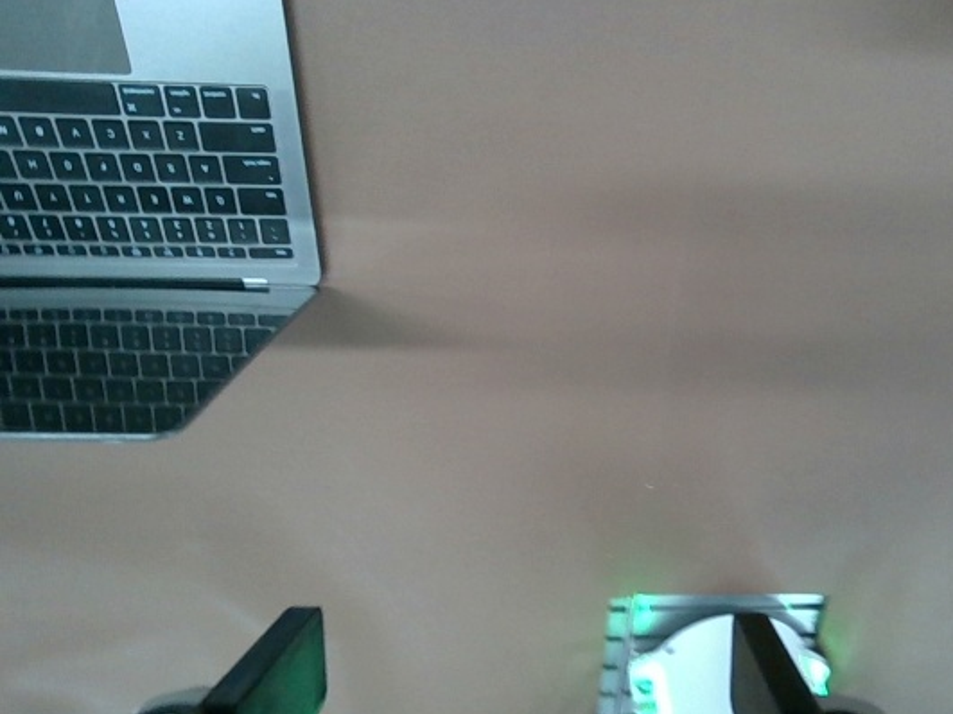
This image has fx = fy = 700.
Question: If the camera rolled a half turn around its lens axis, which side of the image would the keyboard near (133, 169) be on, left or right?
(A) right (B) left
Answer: (A) right

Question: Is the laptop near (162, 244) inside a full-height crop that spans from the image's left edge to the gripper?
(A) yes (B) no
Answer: (A) yes

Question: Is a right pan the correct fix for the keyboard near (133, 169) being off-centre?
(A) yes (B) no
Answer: (B) no

